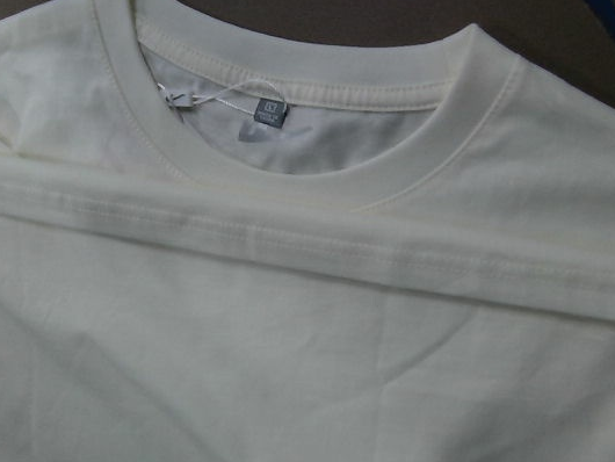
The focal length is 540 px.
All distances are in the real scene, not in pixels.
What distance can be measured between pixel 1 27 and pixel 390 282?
247 mm

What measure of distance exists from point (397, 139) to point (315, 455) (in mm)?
170

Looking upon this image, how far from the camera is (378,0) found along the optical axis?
0.782ft

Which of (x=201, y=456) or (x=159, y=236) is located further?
(x=201, y=456)

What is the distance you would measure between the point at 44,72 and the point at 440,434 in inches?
10.92

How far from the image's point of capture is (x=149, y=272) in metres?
0.29

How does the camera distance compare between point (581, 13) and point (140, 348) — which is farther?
point (140, 348)

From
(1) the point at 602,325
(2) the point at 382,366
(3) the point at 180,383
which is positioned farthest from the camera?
(3) the point at 180,383

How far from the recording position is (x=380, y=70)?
24.4 centimetres

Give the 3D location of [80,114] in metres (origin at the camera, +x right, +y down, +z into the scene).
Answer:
(-0.121, -0.062, 0.281)

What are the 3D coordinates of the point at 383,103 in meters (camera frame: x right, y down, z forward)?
(0.035, -0.058, 0.247)

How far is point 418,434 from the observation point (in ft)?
0.89

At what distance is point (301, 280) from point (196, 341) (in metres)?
0.07

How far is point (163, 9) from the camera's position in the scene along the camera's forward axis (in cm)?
26.0

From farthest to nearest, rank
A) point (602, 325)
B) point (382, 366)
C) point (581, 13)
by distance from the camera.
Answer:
point (382, 366), point (602, 325), point (581, 13)

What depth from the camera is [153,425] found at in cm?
31.2

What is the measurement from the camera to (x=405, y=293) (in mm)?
263

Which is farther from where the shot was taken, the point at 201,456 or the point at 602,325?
the point at 201,456

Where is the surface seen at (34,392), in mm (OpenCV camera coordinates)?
(-172, 102, 331)

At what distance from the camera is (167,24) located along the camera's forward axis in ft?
0.85

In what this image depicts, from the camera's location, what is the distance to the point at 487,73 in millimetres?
235

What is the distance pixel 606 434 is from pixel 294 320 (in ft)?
0.51
